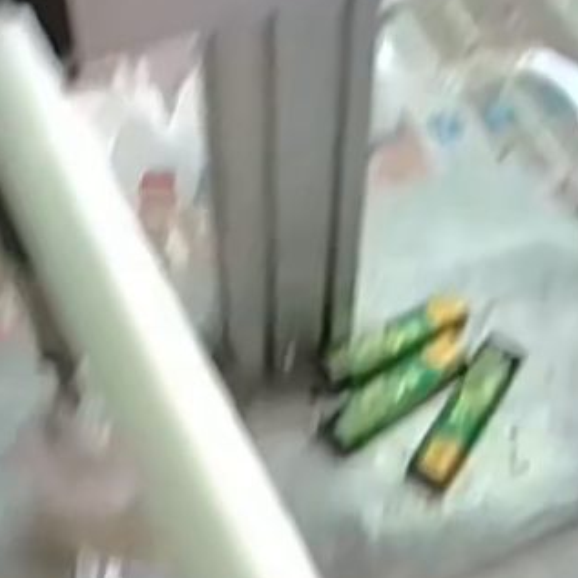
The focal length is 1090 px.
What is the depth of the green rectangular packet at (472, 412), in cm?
51.0
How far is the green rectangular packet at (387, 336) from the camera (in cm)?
53.4
